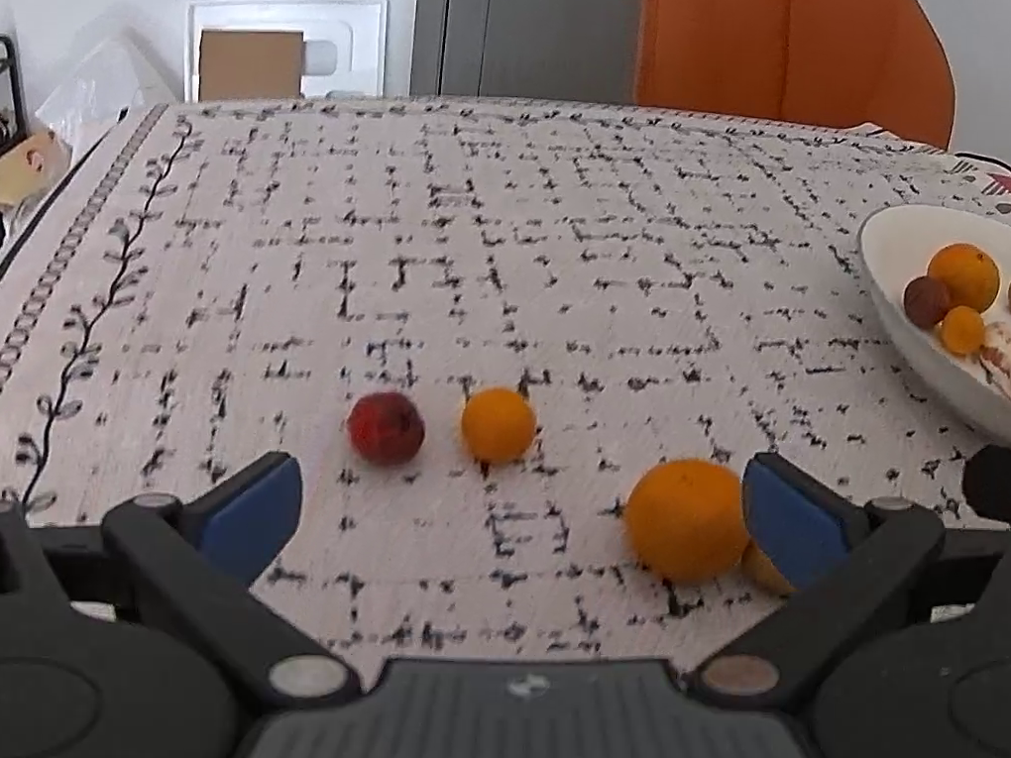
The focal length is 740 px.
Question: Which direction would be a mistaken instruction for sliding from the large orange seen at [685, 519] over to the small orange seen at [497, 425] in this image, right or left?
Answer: right

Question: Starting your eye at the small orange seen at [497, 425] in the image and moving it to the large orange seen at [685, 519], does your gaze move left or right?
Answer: right

